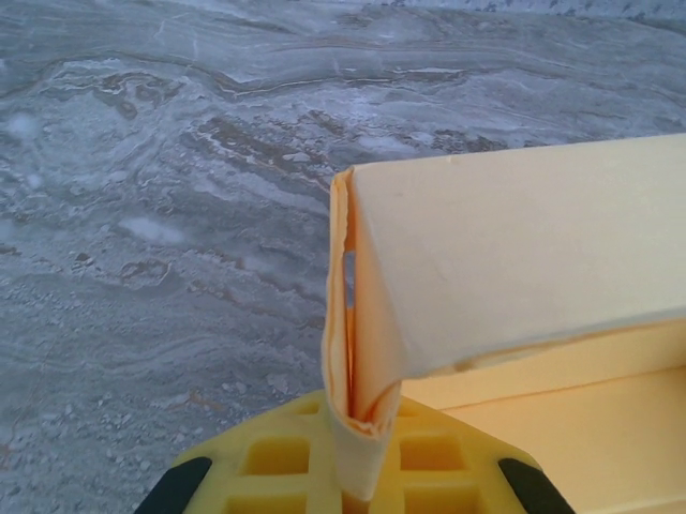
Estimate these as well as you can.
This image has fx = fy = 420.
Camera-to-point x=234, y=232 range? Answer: 8.8 inches.
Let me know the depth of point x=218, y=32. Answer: 13.1 inches.
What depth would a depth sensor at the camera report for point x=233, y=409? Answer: 6.8 inches.
